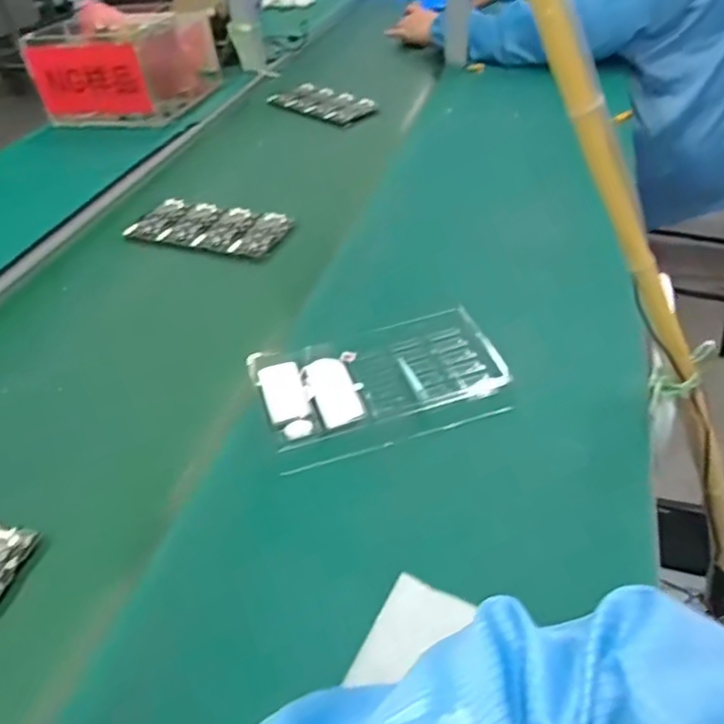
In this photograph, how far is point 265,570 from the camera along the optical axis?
524 millimetres

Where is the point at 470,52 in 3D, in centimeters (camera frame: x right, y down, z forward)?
(21.9, -62.4, 121.5)

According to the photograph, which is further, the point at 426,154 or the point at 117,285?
the point at 426,154

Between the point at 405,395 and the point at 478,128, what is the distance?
1.865ft

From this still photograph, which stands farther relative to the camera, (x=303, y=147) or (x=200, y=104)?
(x=200, y=104)

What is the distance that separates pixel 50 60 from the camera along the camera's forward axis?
107.1cm

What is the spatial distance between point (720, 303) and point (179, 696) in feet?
5.130

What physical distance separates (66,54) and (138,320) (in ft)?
2.160

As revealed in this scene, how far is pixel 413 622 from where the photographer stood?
377mm

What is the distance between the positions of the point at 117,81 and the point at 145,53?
7.3cm

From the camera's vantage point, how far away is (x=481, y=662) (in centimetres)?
27.5

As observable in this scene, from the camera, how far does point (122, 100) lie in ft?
3.663

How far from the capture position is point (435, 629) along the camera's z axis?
1.211 ft

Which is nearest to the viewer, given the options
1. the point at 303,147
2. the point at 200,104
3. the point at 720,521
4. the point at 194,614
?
the point at 194,614

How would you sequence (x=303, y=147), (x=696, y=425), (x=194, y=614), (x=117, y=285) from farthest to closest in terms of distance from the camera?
(x=303, y=147), (x=117, y=285), (x=696, y=425), (x=194, y=614)

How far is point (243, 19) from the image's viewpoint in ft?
4.226

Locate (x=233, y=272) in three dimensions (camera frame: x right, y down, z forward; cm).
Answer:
(-16.1, -11.2, 75.6)

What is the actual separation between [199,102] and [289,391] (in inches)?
36.09

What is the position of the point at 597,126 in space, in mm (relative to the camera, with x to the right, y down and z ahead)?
(161, -161, 412)

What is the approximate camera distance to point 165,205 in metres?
0.877

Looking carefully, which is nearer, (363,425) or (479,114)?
(363,425)

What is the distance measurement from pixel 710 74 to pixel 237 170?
0.932 metres

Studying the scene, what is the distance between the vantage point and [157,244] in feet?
2.623
